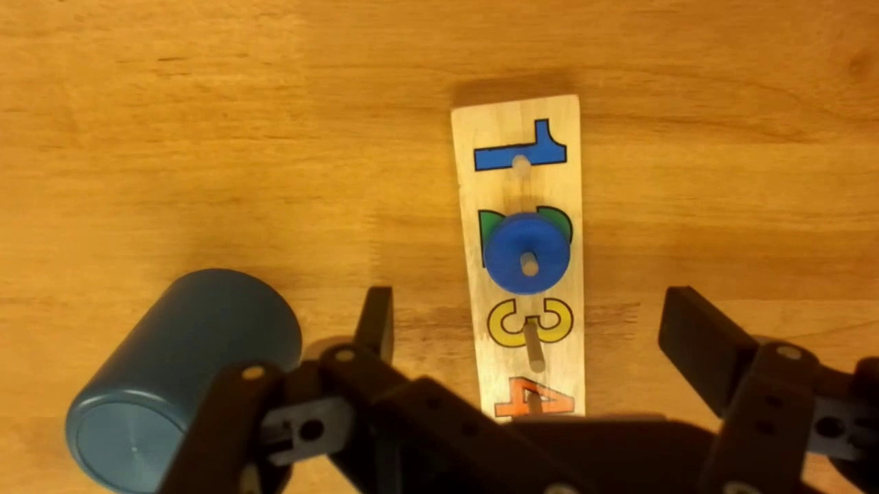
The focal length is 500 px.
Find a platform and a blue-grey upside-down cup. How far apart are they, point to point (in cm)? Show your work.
Platform: pixel (494, 123), depth ≈ 21.8 cm
Blue-grey upside-down cup: pixel (206, 328), depth ≈ 21.9 cm
Offset in the image plane ≈ 15.3 cm
Depth offset = 21.9 − 21.8 = 0.1 cm
Distance = √(offset in the image plane² + depth offset²) = √(15.3² + 0.1²) = 15.3 cm
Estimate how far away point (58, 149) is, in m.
0.235
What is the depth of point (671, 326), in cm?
15.6
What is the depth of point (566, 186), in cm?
22.6
